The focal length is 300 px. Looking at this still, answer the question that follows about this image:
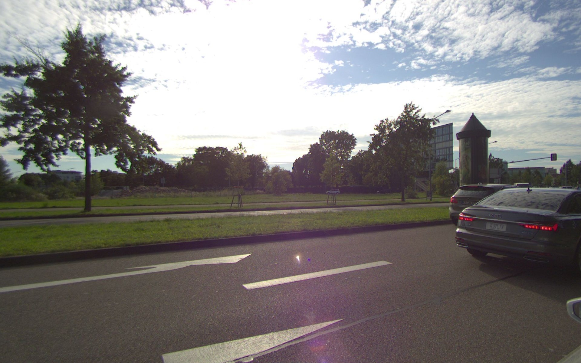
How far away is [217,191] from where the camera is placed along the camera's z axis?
66.3 meters

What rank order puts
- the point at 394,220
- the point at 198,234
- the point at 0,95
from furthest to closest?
the point at 0,95, the point at 394,220, the point at 198,234

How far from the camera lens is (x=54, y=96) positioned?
18.3 m

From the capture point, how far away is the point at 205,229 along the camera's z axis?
315 inches

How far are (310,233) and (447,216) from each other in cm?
376

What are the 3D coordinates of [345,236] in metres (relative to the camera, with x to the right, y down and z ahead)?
(1.47, 1.42, 8.36)

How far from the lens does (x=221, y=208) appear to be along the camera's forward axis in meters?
21.5

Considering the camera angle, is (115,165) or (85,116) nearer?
(85,116)

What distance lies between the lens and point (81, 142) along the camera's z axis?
59.1ft

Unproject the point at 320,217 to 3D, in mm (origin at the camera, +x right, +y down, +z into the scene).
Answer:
(1030, 1193, 11012)

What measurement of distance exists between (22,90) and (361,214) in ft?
66.3

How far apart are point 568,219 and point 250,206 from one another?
19.8 metres

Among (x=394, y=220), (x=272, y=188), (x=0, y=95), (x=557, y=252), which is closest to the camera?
(x=557, y=252)

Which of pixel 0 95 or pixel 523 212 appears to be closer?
pixel 523 212

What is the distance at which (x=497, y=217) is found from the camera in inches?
193

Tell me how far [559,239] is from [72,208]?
24.7 meters

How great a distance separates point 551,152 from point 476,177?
124 feet

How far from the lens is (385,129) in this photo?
32.8 meters

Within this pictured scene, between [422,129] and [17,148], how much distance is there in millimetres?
32701

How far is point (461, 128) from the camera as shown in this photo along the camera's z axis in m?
17.1

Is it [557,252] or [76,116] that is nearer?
[557,252]

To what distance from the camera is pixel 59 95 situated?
1703cm

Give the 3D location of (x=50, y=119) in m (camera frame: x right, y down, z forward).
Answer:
(-15.81, -4.04, 19.48)
